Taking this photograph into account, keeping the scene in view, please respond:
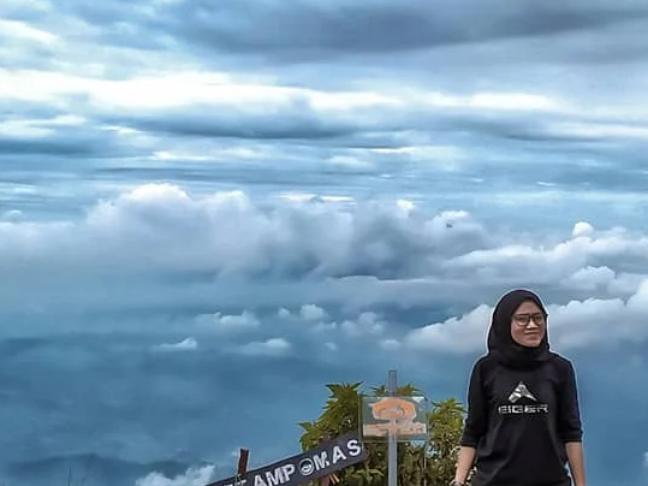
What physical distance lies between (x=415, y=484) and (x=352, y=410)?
0.71m

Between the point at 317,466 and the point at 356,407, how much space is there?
1.78ft

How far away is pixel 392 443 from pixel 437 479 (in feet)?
2.64

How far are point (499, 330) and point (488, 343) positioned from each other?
15 cm

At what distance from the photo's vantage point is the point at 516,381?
6.43 m

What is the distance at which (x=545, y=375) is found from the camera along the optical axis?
6434mm

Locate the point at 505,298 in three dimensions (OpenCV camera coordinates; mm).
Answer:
(1033, 321, 6473)

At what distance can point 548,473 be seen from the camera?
6.33 m

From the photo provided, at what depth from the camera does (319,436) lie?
26.9 ft

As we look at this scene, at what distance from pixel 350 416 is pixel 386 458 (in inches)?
15.5

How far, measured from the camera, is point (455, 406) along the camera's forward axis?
859cm

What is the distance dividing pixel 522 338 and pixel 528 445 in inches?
23.2

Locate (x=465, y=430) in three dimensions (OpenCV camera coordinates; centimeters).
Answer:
(82, 108, 663)

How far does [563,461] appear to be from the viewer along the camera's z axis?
641cm

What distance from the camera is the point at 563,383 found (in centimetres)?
647

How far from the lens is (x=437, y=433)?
332 inches

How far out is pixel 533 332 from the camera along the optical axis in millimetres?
6376

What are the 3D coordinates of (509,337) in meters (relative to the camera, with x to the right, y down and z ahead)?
(1.05, 0.54, 6.45)
